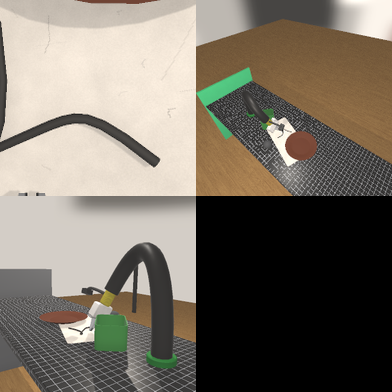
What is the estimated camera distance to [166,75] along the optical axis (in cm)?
14.5

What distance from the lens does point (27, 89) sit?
0.16 metres

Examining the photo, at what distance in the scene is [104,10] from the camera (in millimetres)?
146

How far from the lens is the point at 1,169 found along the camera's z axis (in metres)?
0.16
